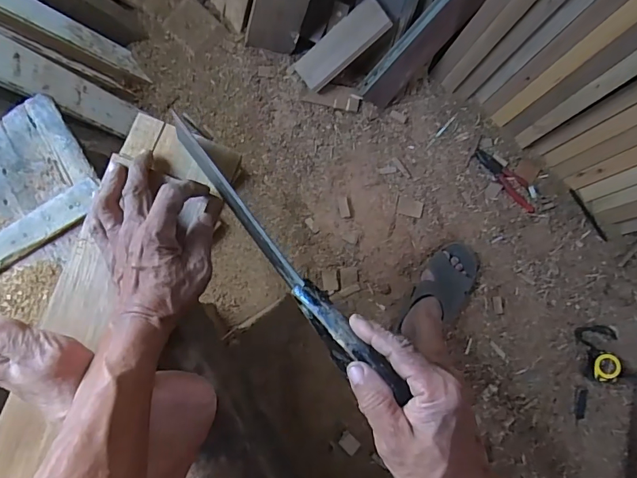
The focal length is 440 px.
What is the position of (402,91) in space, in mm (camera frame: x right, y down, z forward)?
(200, -352, 1041)

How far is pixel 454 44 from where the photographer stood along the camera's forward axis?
3.127ft

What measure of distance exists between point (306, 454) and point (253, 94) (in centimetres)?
83.5

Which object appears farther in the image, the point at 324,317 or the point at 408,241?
the point at 408,241

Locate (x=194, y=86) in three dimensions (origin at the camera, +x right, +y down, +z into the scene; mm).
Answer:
(-293, -359, 1029)

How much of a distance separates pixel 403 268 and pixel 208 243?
727 millimetres

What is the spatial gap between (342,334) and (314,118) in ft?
2.590

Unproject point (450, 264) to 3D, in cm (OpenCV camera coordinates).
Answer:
(31.6, 6.2, 104.9)

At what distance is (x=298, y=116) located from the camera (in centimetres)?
105.1

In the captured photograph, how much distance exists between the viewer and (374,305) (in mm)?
1078

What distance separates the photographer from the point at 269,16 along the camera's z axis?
0.939m

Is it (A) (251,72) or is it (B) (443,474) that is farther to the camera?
(A) (251,72)

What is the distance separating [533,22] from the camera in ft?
2.673

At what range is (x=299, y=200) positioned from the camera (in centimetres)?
106.5

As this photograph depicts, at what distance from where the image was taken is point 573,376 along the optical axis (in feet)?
3.372

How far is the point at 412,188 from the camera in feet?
3.513

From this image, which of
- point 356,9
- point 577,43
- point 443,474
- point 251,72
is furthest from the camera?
point 251,72

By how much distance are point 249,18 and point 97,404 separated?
2.952ft

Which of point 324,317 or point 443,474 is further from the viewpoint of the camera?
point 324,317

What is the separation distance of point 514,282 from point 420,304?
24.7 centimetres

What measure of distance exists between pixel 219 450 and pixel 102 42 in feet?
2.954

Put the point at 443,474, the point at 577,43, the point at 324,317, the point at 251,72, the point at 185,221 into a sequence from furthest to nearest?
the point at 251,72 > the point at 577,43 > the point at 185,221 > the point at 324,317 > the point at 443,474

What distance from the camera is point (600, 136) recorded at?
2.946ft
